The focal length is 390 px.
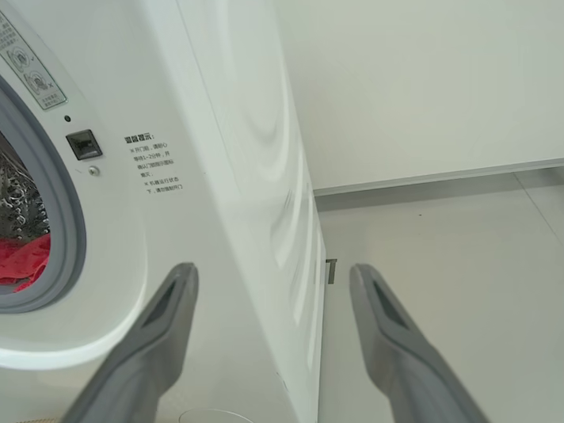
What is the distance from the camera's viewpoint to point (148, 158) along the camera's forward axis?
0.858 ft

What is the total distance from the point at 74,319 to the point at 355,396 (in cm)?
39.0

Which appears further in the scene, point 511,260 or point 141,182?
point 511,260

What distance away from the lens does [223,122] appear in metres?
0.308

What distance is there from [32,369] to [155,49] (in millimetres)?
404

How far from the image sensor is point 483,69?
29.85 inches

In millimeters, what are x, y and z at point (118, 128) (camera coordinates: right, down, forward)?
(-107, -54, 252)

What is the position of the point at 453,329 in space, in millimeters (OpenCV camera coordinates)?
(268, 187, 616)

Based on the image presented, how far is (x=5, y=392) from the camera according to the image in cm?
46.2

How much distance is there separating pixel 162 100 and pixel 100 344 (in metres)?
0.290

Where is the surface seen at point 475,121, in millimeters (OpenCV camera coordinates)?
(385, -178, 815)

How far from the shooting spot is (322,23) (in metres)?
0.743

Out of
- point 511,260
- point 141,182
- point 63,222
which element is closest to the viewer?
point 141,182

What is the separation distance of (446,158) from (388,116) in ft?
0.527

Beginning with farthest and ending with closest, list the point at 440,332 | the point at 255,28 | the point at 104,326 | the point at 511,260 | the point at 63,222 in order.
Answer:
1. the point at 511,260
2. the point at 440,332
3. the point at 255,28
4. the point at 104,326
5. the point at 63,222

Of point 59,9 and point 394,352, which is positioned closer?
point 394,352

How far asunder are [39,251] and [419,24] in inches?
27.94

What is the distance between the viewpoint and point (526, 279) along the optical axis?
677 millimetres

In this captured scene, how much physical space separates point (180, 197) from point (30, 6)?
5.57 inches

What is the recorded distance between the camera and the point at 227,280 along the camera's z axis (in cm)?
31.5

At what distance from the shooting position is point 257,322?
339mm

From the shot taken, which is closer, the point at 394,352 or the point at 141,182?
the point at 394,352

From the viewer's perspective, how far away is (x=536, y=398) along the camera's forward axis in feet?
1.644
